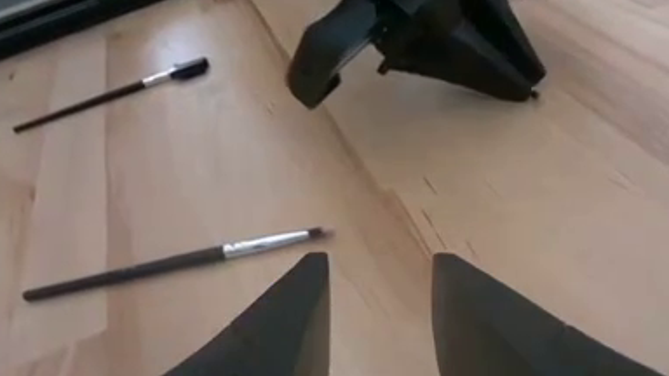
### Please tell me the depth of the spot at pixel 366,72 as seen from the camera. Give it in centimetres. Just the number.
36.6

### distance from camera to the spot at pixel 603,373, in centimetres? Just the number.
6.3

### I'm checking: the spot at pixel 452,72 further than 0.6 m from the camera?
no

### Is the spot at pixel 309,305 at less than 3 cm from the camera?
no

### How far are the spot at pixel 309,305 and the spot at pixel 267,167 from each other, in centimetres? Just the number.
23.6

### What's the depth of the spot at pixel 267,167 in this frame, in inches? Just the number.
12.3

